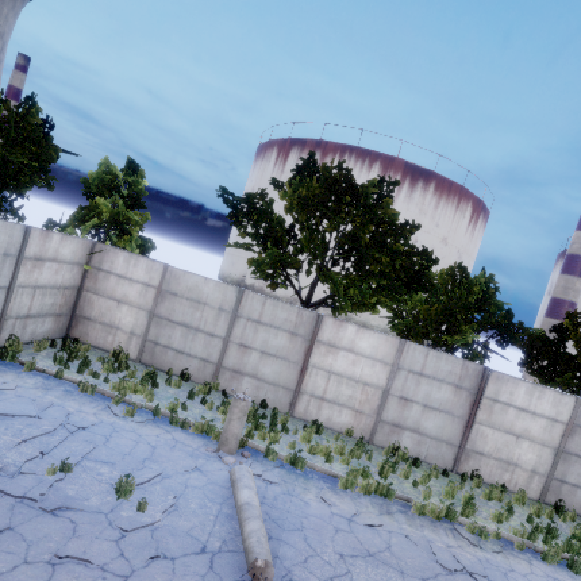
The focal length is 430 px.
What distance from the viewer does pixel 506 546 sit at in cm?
1018

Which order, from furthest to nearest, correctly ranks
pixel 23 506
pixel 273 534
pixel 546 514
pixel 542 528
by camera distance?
pixel 546 514 → pixel 542 528 → pixel 273 534 → pixel 23 506

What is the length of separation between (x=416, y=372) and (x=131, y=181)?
42.7ft

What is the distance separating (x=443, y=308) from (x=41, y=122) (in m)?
16.7

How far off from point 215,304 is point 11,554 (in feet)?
33.1

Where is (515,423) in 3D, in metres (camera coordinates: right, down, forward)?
(7.39, 4.39, 14.00)

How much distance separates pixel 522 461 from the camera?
46.0ft

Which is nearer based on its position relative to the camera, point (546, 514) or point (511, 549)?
point (511, 549)

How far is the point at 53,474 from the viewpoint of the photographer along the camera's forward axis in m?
7.52

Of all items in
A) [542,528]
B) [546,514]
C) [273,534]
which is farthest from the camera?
[546,514]

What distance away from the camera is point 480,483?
13502 millimetres

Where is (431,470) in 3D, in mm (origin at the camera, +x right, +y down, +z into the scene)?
(4247, 5440, 12830)

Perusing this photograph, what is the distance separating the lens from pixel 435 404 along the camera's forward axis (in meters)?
14.4

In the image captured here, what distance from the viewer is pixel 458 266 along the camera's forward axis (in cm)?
2012

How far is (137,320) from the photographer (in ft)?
51.6

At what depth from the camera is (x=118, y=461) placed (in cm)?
863

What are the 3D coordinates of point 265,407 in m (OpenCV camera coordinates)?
(-0.85, 4.05, 14.83)

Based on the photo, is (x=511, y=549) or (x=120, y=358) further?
(x=120, y=358)

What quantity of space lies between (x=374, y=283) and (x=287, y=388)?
4.89m

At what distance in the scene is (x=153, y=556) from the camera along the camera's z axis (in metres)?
6.34

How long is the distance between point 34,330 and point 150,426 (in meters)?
6.29

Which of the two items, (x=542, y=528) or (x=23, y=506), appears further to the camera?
(x=542, y=528)

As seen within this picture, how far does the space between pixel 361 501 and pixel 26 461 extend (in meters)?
7.14
